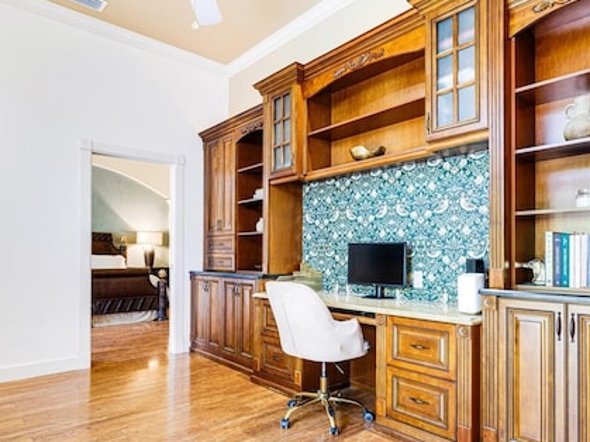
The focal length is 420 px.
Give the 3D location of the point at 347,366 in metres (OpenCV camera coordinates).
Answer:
(0.47, 1.31, 3.63)

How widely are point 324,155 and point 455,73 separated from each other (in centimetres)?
159

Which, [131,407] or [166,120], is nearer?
[131,407]

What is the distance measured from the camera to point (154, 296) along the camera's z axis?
785 cm

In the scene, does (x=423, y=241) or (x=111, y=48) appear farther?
(x=111, y=48)

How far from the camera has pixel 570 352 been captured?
1895mm

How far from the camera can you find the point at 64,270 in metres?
4.30

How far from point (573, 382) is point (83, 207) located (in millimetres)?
4421

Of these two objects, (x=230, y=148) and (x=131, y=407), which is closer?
(x=131, y=407)

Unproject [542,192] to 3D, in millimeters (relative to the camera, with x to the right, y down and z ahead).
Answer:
(1523, -175, 2468)

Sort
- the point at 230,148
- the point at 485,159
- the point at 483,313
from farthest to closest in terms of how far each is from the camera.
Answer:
the point at 230,148, the point at 485,159, the point at 483,313

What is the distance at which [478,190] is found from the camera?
2.76m

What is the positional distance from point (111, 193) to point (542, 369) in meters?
10.1

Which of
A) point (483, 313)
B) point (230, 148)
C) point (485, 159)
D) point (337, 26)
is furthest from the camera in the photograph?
point (230, 148)

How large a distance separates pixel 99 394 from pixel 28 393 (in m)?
0.61

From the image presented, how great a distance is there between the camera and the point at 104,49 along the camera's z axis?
473cm

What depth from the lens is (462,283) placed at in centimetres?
239

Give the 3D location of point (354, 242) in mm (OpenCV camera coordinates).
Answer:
(527, 197, 3626)

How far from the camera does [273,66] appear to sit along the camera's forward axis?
4935 millimetres

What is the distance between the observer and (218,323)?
454cm

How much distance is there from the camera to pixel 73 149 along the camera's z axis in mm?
4466

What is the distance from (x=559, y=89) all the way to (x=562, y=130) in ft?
0.76

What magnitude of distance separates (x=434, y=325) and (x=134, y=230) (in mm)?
9312
